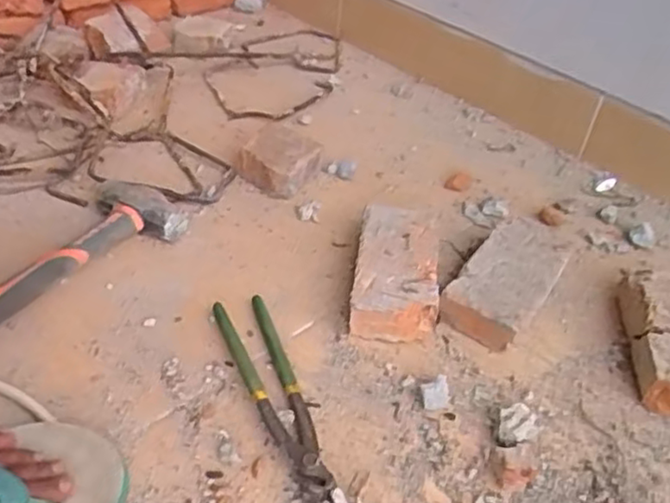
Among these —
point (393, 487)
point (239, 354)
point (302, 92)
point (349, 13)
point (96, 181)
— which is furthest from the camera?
point (349, 13)

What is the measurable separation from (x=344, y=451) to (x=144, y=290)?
0.260 metres

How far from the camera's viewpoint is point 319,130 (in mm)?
910

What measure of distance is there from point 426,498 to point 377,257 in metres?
0.242

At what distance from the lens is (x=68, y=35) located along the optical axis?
96.3 cm

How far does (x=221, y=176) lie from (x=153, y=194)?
10.9 cm

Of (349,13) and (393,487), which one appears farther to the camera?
(349,13)

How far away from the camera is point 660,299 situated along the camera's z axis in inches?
25.75

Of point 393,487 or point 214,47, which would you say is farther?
point 214,47

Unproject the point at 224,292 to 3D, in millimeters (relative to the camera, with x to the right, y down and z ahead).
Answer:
(-112, 41, 682)

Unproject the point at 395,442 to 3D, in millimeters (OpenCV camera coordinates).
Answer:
(51, 161, 566)

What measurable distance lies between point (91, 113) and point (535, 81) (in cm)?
59.2

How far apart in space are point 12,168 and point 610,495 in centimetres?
70.5

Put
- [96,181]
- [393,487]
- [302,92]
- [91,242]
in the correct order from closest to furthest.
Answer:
[393,487], [91,242], [96,181], [302,92]

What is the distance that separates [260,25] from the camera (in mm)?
1153

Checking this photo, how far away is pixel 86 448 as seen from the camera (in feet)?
1.664

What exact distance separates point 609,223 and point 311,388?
43.7 centimetres

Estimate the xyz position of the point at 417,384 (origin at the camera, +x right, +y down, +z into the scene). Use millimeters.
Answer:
(74, 119, 604)

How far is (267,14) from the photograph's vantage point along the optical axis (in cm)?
119.6

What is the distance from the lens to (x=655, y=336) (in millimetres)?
613

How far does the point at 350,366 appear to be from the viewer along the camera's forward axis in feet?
2.040

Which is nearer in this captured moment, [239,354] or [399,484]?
[399,484]

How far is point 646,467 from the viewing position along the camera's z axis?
22.11 inches
